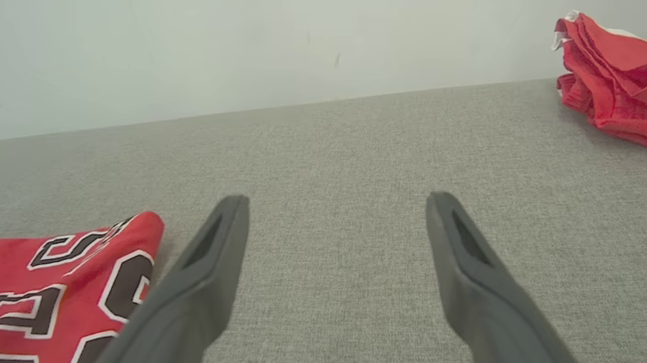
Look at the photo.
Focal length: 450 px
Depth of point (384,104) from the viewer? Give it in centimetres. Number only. 44.0
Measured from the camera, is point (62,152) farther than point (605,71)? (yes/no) yes
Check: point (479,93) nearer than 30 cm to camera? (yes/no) no
